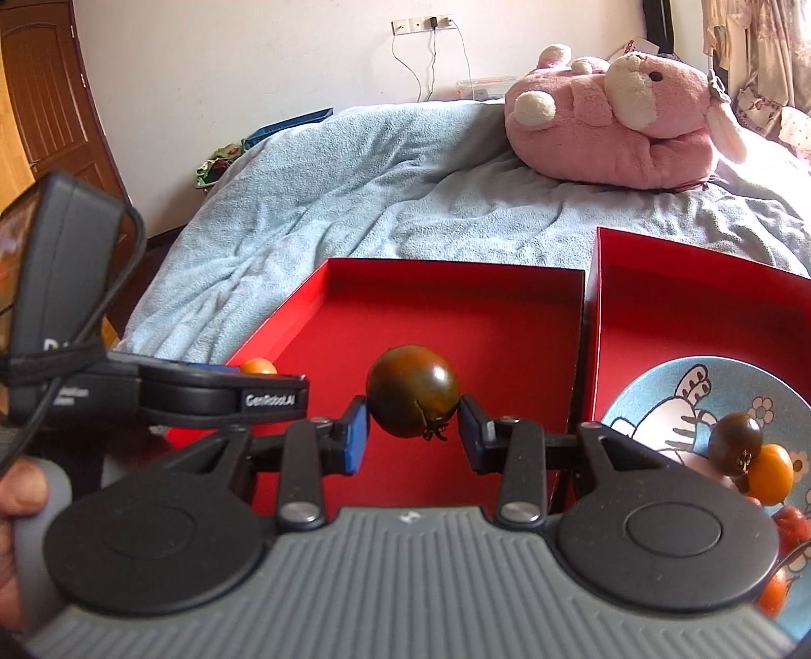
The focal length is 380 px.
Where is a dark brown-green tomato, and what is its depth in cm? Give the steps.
Position in the image: (412, 388)
Endpoints: (366, 388), (460, 394)
Size in the image = sqrt((460 - 366)**2 + (394 - 388)**2) = 94 px
Physical size ~ 3.6 cm
Depth = focal length * physical size / size in the image = 380 * 3.6 / 94 = 14.6 cm
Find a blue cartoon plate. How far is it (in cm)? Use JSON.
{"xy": [671, 406], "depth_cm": 19.4}
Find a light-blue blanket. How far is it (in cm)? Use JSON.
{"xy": [426, 179], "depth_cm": 56.9}
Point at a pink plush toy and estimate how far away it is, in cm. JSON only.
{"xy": [640, 122], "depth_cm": 41.9}
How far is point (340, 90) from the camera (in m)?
1.82
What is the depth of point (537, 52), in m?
1.72
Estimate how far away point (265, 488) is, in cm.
19.6
